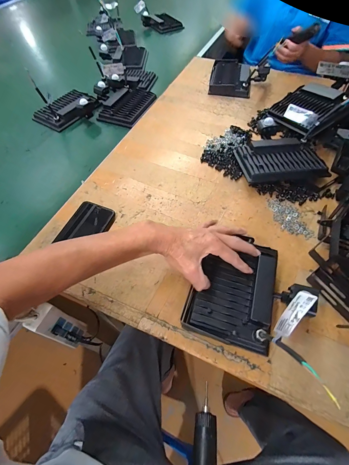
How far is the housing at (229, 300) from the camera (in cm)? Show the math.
Endpoints: (260, 245), (261, 355)
Real size ≈ 18.1 cm
Apparent size = √((261 - 260)² + (355 - 245)²) = 110 px
Focal length ≈ 240 px
Depth = focal length · real size / apparent size = 240 · 18.1 / 110 = 39.5 cm
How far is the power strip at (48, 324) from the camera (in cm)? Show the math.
Endpoints: (30, 318), (81, 344)
Real size ≈ 13.4 cm
Apparent size = √((81 - 30)² + (344 - 318)²) = 57 px
Depth = focal length · real size / apparent size = 240 · 13.4 / 57 = 56.4 cm
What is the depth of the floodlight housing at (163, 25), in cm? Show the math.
Endpoints: (143, 25), (181, 22)
Real size ≈ 19.1 cm
Apparent size = √((181 - 143)² + (25 - 22)²) = 38 px
Depth = focal length · real size / apparent size = 240 · 19.1 / 38 = 120.6 cm
